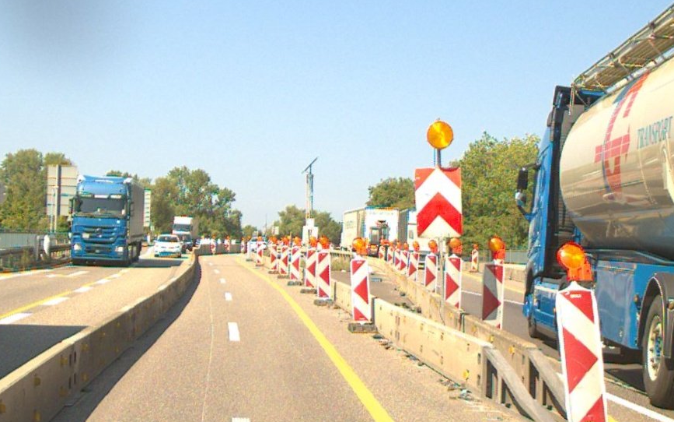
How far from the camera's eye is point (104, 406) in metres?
11.3

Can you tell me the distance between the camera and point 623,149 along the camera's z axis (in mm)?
14257

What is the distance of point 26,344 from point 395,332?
539cm

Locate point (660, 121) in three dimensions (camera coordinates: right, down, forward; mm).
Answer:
(3182, -843, 12567)

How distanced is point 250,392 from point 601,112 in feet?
22.1

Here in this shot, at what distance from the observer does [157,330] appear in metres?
20.4

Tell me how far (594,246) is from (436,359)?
4.53m

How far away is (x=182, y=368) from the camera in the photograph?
14.7 meters

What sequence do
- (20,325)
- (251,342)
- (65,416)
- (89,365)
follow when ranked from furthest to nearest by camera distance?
(20,325)
(251,342)
(89,365)
(65,416)

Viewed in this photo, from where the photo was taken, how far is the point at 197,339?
62.9 ft

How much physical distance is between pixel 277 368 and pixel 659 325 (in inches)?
187

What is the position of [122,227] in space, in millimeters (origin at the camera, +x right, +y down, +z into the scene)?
(-9839, 746, 57114)

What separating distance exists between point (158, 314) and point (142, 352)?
18.4ft

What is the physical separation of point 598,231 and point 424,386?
532cm

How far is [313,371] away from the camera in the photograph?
14823mm

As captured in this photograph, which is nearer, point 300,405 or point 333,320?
point 300,405

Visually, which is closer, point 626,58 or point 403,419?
point 403,419

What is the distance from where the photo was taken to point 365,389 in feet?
42.6

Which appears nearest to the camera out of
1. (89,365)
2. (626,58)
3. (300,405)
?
(300,405)

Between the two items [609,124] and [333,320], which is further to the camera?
[333,320]

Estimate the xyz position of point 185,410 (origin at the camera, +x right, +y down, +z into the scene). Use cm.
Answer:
(-135, 169, 1107)

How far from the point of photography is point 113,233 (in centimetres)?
5698

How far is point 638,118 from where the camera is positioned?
13532mm
